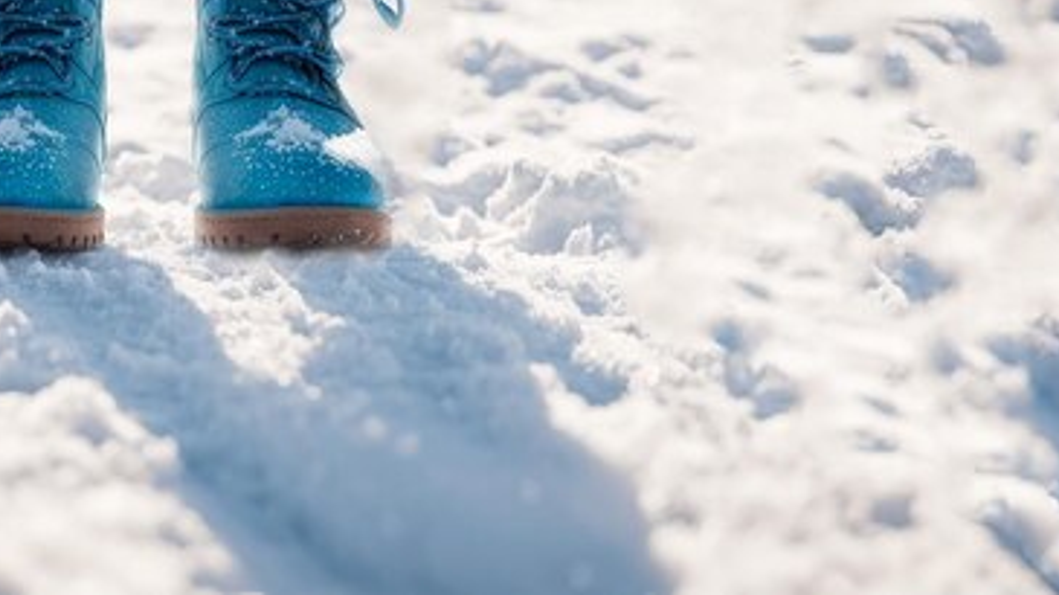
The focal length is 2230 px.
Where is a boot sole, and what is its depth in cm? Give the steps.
Position in the image: (294, 227)
Edge pixels: (195, 230), (390, 227)
Size in the image = sqrt((390 - 195)^2 + (230 - 227)^2) = 195 px
True size: about 10.2 cm
Distance from the camera = focal length * true size / size in the image = 2230 * 10.2 / 195 = 116.6 cm
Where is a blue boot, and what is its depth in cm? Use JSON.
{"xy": [21, 33], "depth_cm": 121.3}
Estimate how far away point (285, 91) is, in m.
1.216
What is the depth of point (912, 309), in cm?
115.3
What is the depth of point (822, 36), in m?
1.533
